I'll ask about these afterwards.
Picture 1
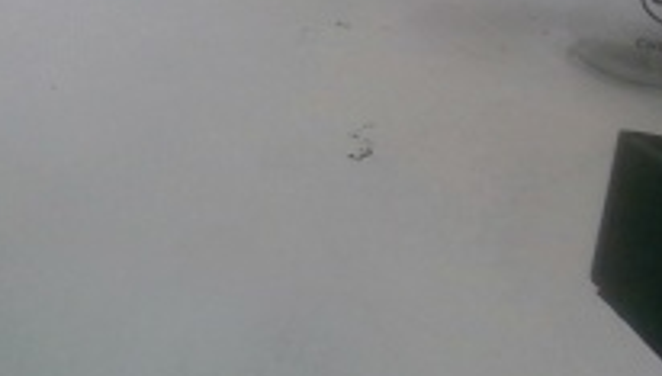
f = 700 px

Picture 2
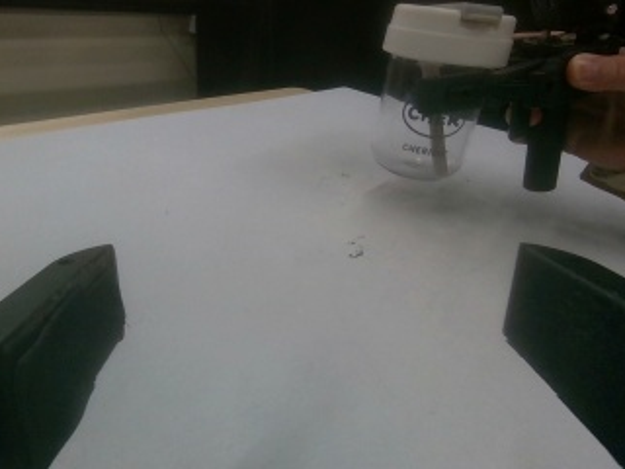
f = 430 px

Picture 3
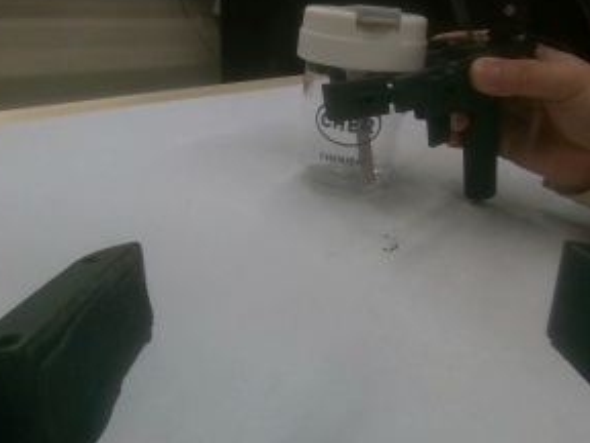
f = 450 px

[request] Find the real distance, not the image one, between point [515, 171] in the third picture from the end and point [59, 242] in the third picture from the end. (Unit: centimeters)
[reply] 17.9
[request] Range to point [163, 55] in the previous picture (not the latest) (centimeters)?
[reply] 166.9
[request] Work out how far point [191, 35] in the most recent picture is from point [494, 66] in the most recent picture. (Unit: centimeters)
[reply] 171.0
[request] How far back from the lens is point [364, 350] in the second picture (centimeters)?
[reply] 20.3
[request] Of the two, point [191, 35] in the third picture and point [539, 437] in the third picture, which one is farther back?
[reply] point [191, 35] in the third picture
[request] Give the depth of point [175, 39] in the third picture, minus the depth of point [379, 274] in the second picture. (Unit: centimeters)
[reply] 144.4
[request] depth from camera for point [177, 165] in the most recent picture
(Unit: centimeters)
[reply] 34.0
